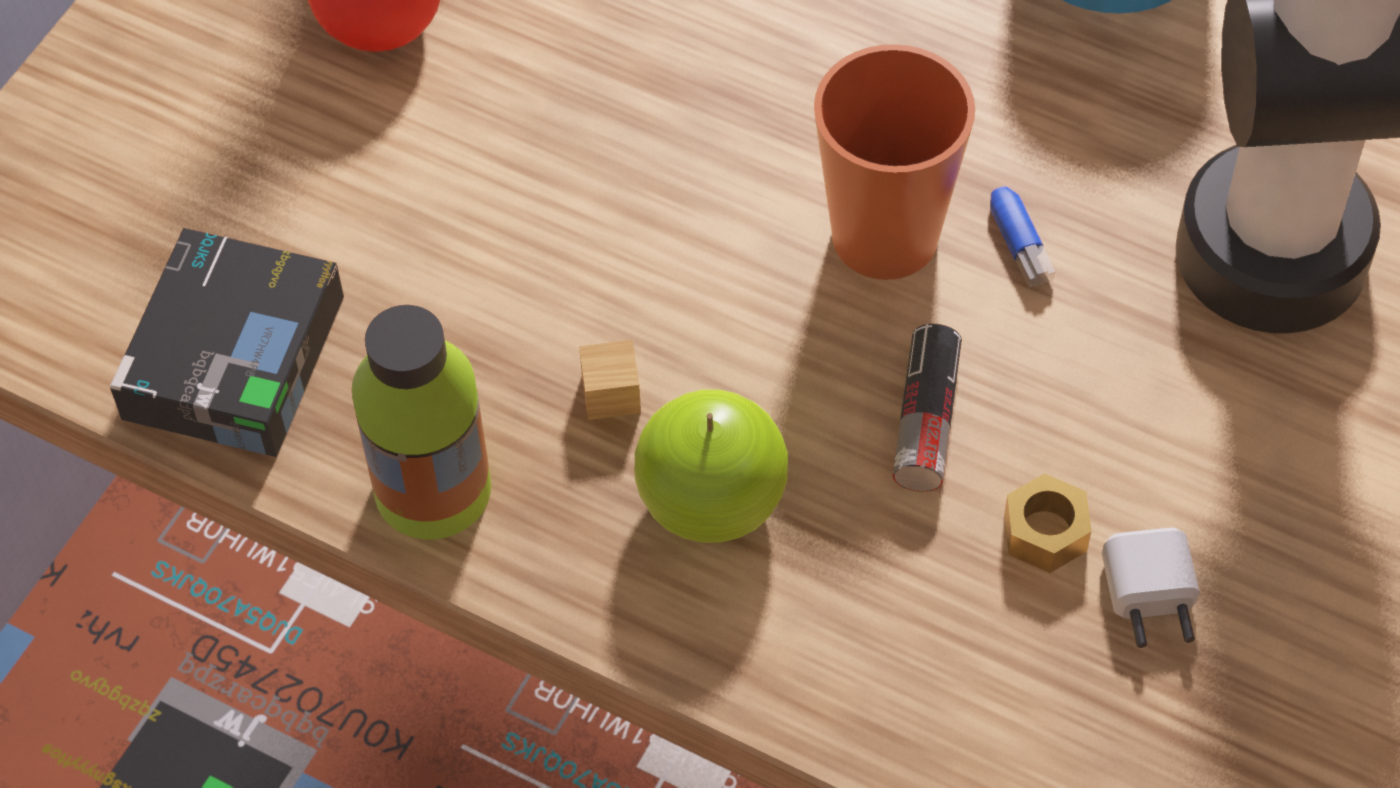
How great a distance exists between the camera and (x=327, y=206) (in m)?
1.23

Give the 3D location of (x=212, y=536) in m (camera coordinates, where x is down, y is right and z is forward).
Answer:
(0.109, -0.372, 2.130)

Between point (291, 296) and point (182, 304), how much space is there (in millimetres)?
46

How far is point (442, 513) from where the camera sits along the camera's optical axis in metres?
1.12

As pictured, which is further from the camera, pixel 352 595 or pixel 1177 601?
pixel 352 595

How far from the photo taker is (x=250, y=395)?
3.758ft

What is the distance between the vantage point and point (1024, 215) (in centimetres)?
120.8

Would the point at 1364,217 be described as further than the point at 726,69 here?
No

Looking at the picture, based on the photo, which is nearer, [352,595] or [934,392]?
[934,392]

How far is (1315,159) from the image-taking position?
3.633 ft

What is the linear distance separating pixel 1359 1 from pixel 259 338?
46.2cm

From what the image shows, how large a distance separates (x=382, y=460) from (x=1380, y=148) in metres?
0.47

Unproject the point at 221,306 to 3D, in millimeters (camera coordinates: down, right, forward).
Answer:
(-37, -200, 1169)

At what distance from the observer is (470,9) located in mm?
1288

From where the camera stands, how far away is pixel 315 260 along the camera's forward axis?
1181 millimetres

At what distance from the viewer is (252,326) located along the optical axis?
116.3 cm

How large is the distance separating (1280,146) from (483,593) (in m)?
0.36
